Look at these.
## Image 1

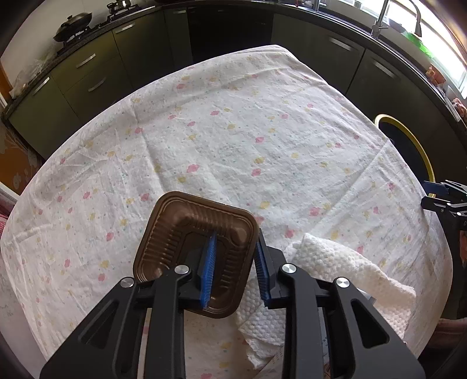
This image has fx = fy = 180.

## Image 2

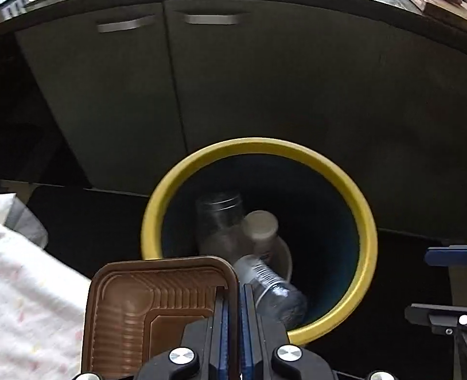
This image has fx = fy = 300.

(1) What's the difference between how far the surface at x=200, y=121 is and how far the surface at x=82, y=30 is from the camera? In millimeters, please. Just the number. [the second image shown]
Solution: 190
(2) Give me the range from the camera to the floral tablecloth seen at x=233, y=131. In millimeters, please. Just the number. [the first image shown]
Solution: 172
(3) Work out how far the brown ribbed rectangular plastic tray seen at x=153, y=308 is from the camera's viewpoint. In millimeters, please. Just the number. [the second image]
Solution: 125
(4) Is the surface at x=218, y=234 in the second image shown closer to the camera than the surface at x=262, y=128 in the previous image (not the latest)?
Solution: No
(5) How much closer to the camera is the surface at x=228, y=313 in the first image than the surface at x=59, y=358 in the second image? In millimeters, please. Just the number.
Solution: 78
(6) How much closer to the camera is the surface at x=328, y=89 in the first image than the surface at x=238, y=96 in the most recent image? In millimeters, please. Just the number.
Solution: 409
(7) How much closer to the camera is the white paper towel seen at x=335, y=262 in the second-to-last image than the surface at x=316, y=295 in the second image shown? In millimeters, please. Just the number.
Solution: 240
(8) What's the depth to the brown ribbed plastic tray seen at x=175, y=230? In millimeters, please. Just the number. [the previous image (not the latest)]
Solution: 123
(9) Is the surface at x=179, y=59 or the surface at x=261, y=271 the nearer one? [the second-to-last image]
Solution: surface at x=261, y=271
